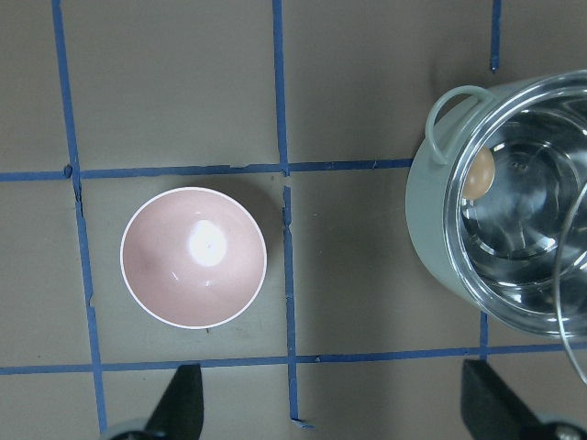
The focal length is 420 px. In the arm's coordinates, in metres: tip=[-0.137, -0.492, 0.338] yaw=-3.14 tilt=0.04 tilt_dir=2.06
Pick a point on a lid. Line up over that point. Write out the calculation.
Lid: at (570, 275)
Where the gripper would land: (300, 228)
Offset right in the image ≈ 0.290 m
Offset up in the image ≈ -0.046 m
Image right, in the arm's axes = (cos(yaw), sin(yaw)) = (cos(-3.14), sin(-3.14)) = (-1.000, -0.002)
Image up, in the arm's axes = (-sin(yaw), cos(yaw)) = (0.002, -1.000)
Move = offset right * image right + offset up * image up = 0.290 * (-1.000, -0.002) + (-0.046) * (0.002, -1.000) = (-0.290, 0.045) m
Target = tip + move = (-0.137, -0.492) + (-0.290, 0.045) = (-0.427, -0.447) m
Distance to move = sqrt((-0.290)^2 + 0.045^2) = 0.293 m
Lined up before moving (within 0.02 m)? 0.293 >= 0.02, so no
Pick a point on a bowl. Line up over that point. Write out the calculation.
Bowl: at (194, 251)
Where the gripper would land: (300, 228)
Offset right in the image ≈ -0.122 m
Offset up in the image ≈ -0.024 m
Image right, in the arm's axes = (cos(yaw), sin(yaw)) = (cos(-3.14), sin(-3.14)) = (-1.000, -0.002)
Image up, in the arm's axes = (-sin(yaw), cos(yaw)) = (0.002, -1.000)
Move = offset right * image right + offset up * image up = -0.122 * (-1.000, -0.002) + (-0.024) * (0.002, -1.000) = (0.122, 0.024) m
Target = tip + move = (-0.137, -0.492) + (0.122, 0.024) = (-0.015, -0.468) m
Distance to move = sqrt(0.122^2 + 0.024^2) = 0.124 m
Lined up before moving (within 0.02 m)? 0.124 >= 0.02, so no
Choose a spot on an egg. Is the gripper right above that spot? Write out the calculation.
Egg: at (481, 171)
Where the gripper would land: (300, 228)
Offset right in the image ≈ 0.177 m
Offset up in the image ≈ 0.067 m
Image right, in the arm's axes = (cos(yaw), sin(yaw)) = (cos(-3.14), sin(-3.14)) = (-1.000, -0.002)
Image up, in the arm's axes = (-sin(yaw), cos(yaw)) = (0.002, -1.000)
Move = offset right * image right + offset up * image up = 0.177 * (-1.000, -0.002) + 0.067 * (0.002, -1.000) = (-0.177, -0.067) m
Target = tip + move = (-0.137, -0.492) + (-0.177, -0.067) = (-0.314, -0.559) m
Distance to move = sqrt((-0.177)^2 + (-0.067)^2) = 0.189 m
Lined up (within 0.02 m)? 0.189 >= 0.02, so no
